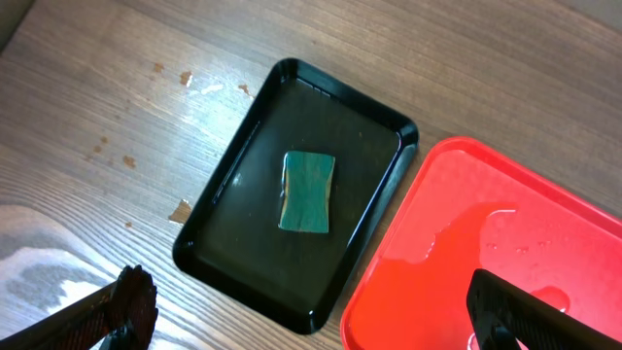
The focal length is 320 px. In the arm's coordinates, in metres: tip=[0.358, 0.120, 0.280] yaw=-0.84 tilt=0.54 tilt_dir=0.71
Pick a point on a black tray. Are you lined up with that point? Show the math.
Black tray: pixel (279, 268)
Where the gripper would land: (306, 225)
Offset right in the image ≈ -0.032 m
Offset up in the image ≈ -0.053 m
Image right, in the arm's axes = (cos(yaw), sin(yaw)) = (cos(-0.84), sin(-0.84)) = (0.667, -0.745)
Image up, in the arm's axes = (-sin(yaw), cos(yaw)) = (0.745, 0.667)
Move = offset right * image right + offset up * image up = -0.032 * (0.667, -0.745) + (-0.053) * (0.745, 0.667) = (-0.061, -0.012) m
Goal = tip + move = (0.358, 0.120) + (-0.061, -0.012) = (0.297, 0.108) m
Distance to move = sqrt((-0.061)^2 + (-0.012)^2) = 0.062 m
Lined up (within 0.02 m)? 0.062 >= 0.02, so no
